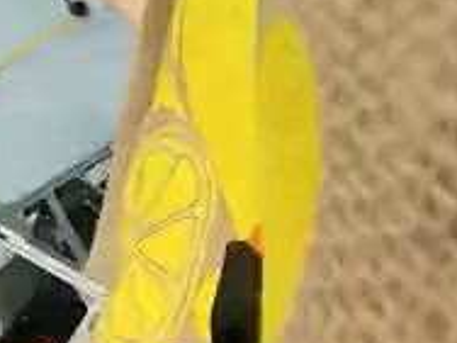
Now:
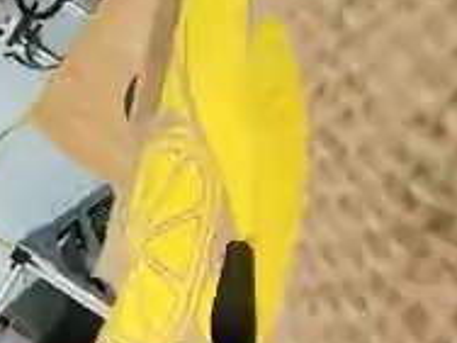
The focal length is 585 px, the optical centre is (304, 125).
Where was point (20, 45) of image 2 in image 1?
out of view
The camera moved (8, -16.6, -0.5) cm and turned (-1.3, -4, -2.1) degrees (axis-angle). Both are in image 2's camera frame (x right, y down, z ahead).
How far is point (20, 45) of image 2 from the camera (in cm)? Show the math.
Same point in image 1: out of view, so can't triangulate
Depth ≈ 86.0 cm
